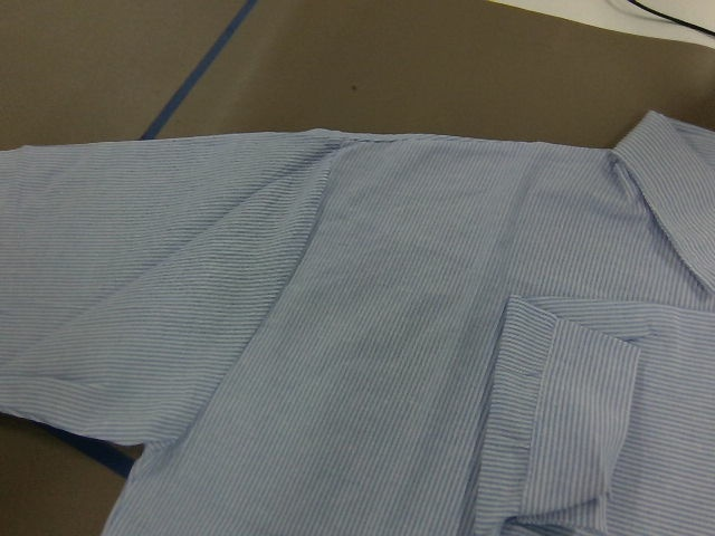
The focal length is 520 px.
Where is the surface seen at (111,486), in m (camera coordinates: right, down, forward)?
(-0.132, 0.117, 0.274)

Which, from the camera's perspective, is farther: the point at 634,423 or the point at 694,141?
the point at 694,141

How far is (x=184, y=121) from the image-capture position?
0.377 m

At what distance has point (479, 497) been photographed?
0.253 m

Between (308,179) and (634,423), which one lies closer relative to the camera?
(634,423)

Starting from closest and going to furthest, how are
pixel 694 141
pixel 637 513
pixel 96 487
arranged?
1. pixel 637 513
2. pixel 96 487
3. pixel 694 141

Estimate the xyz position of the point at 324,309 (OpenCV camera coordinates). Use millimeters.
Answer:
(-20, 26, 304)

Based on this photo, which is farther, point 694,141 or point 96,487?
point 694,141

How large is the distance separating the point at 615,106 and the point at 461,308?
0.597 ft

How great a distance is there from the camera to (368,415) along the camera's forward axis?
0.903 ft

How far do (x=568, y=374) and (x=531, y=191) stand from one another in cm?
11.5

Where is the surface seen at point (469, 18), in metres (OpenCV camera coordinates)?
(0.084, -0.189, 0.394)

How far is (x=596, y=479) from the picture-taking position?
9.90 inches

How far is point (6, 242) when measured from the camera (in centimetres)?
34.4

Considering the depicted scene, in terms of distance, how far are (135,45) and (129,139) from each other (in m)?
0.095

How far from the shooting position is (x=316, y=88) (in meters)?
0.379

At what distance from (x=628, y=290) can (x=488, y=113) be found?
5.87 inches

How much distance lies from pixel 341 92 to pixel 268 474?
0.853 feet

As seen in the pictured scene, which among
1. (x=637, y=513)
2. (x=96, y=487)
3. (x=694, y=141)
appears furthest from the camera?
(x=694, y=141)

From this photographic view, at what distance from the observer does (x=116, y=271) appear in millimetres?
327

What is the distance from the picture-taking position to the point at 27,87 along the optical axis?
40.7 cm

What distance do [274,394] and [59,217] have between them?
0.198 meters

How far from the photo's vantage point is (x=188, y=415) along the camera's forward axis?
0.284 metres
